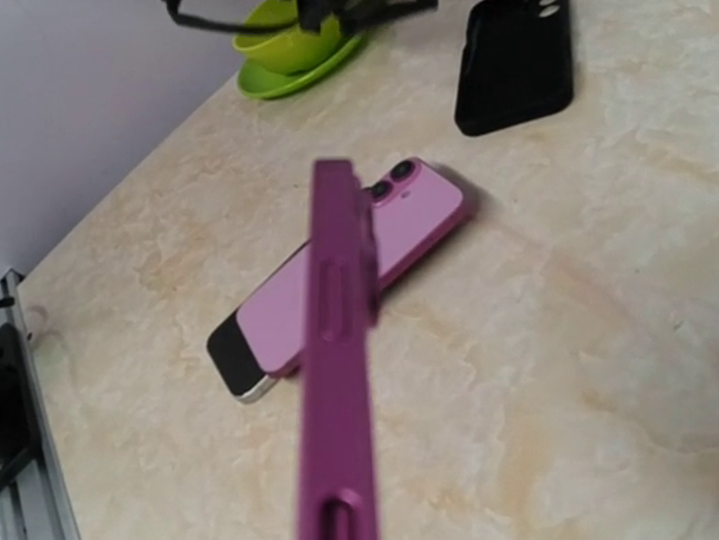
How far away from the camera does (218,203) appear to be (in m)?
0.556

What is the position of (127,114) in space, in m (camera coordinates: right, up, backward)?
(-0.247, 0.167, -0.723)

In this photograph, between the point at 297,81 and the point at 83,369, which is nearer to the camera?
the point at 83,369

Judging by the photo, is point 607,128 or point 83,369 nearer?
point 607,128

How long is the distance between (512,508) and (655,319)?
10.0 centimetres

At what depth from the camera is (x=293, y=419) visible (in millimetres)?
365

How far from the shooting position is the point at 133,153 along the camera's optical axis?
744 millimetres

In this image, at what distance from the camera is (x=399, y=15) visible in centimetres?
46.3

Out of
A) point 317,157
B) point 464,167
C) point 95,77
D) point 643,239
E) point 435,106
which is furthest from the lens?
point 95,77

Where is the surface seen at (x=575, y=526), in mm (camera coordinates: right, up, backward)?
(82, -97, -254)

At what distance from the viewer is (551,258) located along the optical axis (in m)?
0.342

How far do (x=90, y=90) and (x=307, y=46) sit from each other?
261 millimetres

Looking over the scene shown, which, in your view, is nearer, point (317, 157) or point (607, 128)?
point (607, 128)

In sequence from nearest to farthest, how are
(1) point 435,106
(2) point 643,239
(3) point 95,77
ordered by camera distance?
1. (2) point 643,239
2. (1) point 435,106
3. (3) point 95,77

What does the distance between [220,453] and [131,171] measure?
1.362 ft

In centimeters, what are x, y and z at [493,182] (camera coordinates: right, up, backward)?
(7.7, 5.0, -40.0)

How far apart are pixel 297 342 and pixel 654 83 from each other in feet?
0.810

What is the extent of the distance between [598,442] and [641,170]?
0.490 feet

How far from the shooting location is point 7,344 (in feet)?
1.913

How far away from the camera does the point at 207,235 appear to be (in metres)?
0.533

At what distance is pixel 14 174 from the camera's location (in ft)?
2.249

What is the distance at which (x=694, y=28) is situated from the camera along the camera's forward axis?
390 mm

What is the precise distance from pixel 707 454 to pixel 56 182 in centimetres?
67.0
